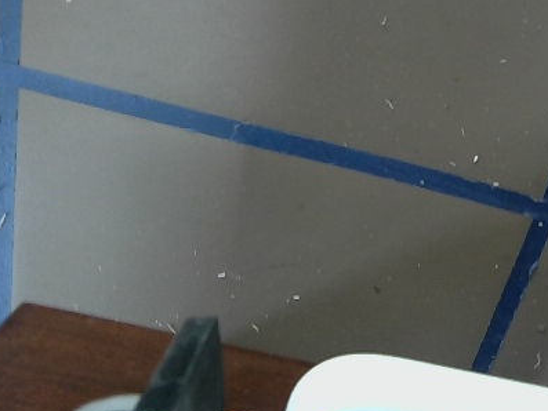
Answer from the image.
(1) Work out where to send the fingers, relative to themselves, to reach the white bar handle. (Unit: centimetres)
Solution: left 1.6, then down 2.2, then forward 0.4
